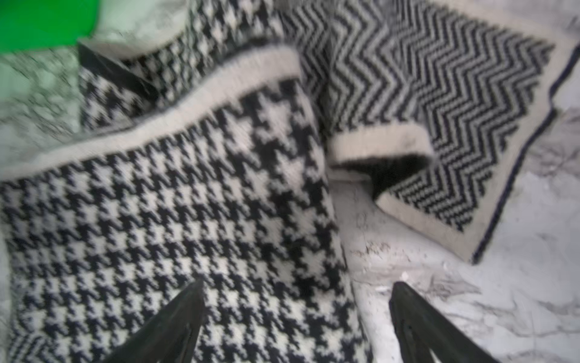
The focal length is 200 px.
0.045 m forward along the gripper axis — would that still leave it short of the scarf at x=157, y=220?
yes
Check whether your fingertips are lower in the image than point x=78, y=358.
No.
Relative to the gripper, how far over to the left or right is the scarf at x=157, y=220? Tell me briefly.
Close to 0.113 m left.
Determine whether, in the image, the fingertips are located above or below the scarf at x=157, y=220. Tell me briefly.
The fingertips appear below the scarf at x=157, y=220 in the image.
